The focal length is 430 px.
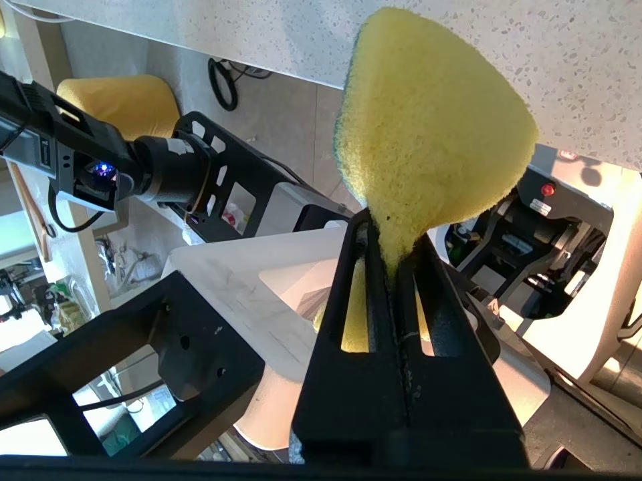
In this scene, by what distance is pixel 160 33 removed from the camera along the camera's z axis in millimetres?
592

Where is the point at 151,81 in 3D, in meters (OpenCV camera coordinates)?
(-0.874, -0.820, 2.269)

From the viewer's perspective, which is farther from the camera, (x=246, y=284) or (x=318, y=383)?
(x=246, y=284)

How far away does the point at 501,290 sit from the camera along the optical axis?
0.939m

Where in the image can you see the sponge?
[429, 126]

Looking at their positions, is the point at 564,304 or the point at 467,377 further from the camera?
the point at 564,304

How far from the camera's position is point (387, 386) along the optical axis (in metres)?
0.080

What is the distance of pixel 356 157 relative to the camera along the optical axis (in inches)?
4.26

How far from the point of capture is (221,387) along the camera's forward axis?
0.791 ft

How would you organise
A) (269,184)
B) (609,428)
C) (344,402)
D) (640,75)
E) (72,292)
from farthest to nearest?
(72,292) → (269,184) → (609,428) → (640,75) → (344,402)

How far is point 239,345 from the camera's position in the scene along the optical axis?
9.93 inches

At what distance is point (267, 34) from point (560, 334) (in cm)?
93.9

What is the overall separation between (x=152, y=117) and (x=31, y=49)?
1184mm

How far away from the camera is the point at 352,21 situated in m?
0.375

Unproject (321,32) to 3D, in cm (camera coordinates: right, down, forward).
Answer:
(0.1, -19.6, 40.6)

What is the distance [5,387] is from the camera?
233 millimetres

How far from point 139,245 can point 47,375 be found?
3.511m

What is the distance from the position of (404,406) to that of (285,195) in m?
0.471
